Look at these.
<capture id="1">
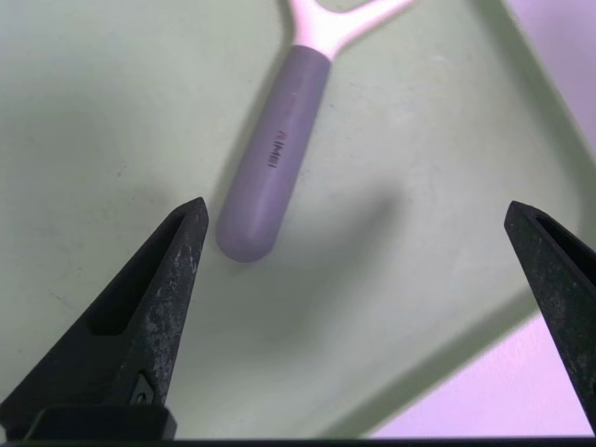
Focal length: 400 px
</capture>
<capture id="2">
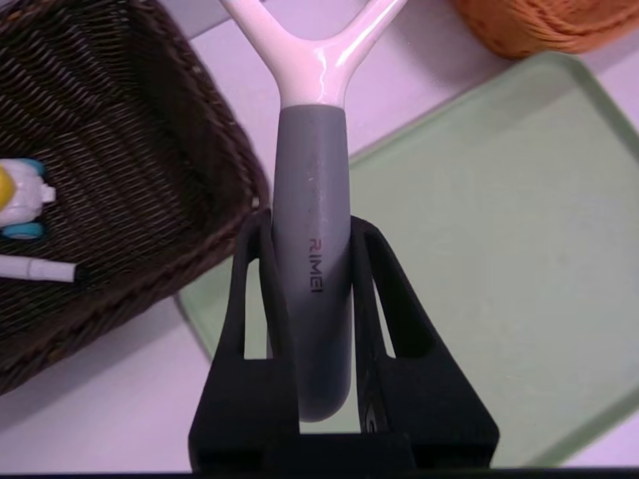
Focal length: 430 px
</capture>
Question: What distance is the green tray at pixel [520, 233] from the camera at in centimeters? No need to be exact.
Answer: 36cm

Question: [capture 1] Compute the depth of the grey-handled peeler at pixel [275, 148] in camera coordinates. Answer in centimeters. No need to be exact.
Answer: 15cm

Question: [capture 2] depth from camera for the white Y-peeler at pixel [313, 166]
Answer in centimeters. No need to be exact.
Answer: 10cm

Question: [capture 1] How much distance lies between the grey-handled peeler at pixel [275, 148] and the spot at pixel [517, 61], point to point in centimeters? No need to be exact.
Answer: 12cm

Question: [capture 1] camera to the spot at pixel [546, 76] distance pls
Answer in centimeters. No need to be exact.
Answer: 17cm

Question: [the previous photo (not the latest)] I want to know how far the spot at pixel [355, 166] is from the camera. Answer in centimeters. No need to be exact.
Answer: 17cm

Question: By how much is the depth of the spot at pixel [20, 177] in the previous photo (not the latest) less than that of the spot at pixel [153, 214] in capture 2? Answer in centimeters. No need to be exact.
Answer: 15cm

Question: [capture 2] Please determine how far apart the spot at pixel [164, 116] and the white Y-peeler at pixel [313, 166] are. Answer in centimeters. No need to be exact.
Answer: 28cm

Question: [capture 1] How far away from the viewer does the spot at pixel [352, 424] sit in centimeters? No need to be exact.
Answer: 18cm

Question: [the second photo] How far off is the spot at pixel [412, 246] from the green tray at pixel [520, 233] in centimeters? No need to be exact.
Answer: 9cm

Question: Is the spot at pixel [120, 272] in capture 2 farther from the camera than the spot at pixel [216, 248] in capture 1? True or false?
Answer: true

